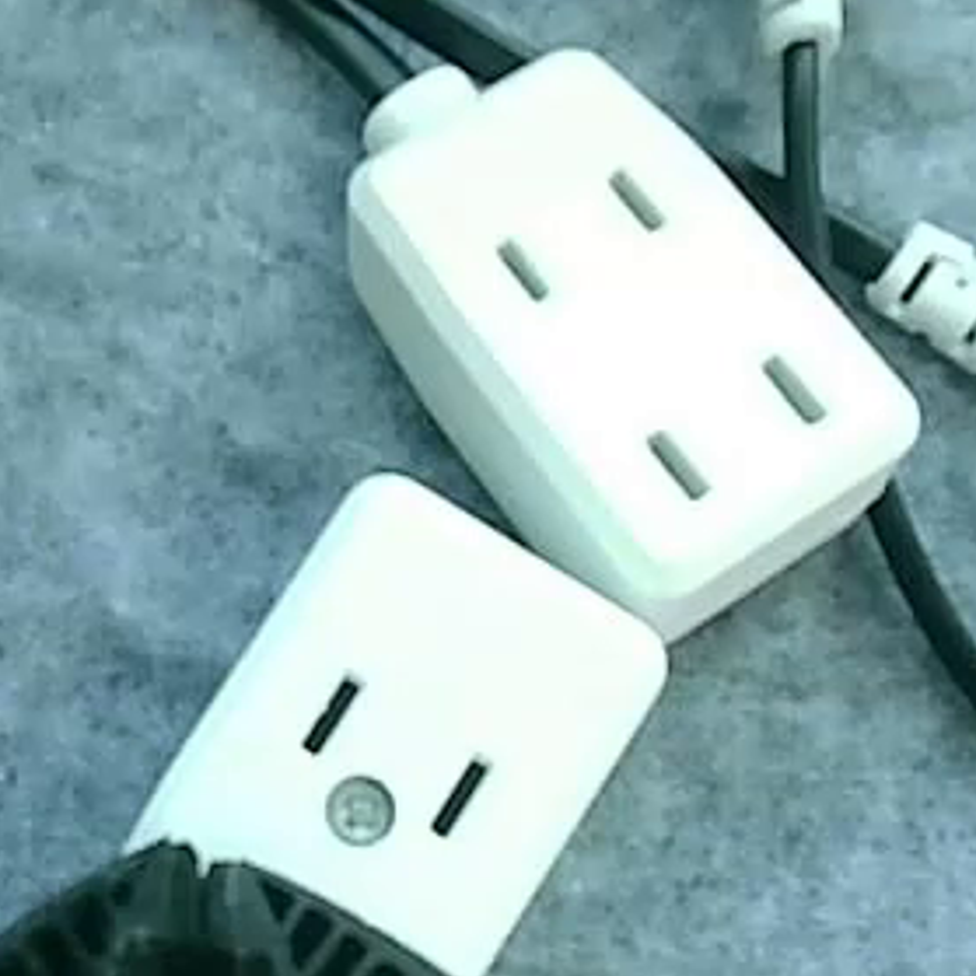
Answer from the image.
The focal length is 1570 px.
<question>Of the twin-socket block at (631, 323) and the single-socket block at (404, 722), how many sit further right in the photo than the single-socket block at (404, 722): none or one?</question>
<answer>one</answer>
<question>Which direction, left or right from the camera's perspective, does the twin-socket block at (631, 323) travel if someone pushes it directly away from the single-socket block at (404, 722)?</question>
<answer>right</answer>
